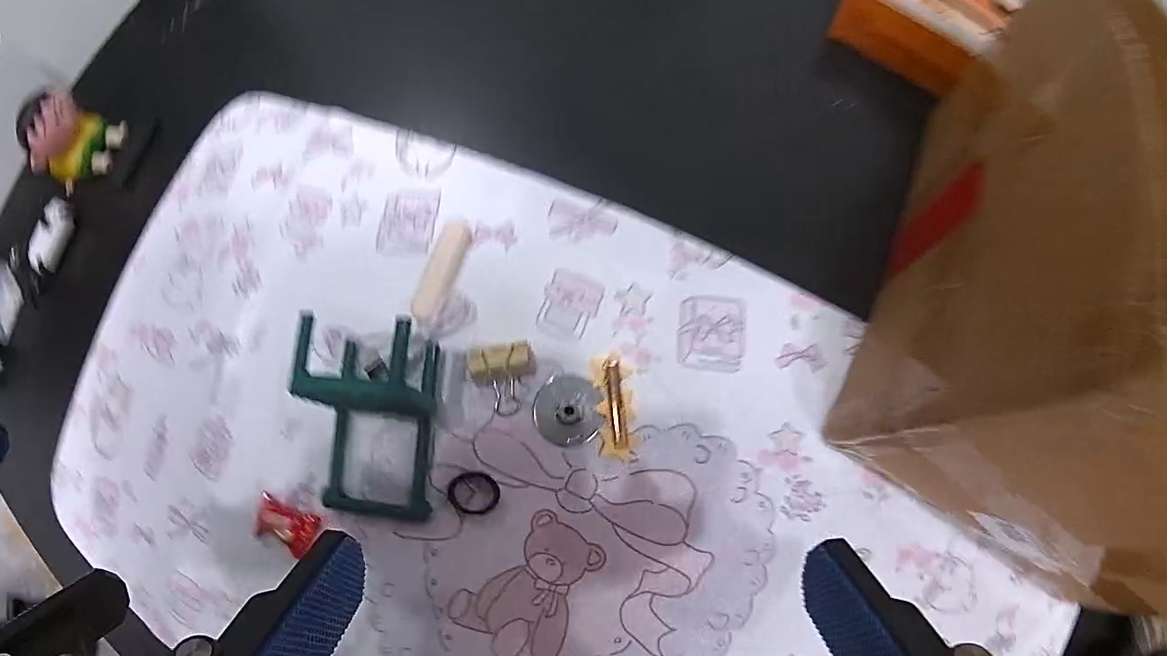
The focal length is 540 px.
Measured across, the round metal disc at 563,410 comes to 33 millimetres.
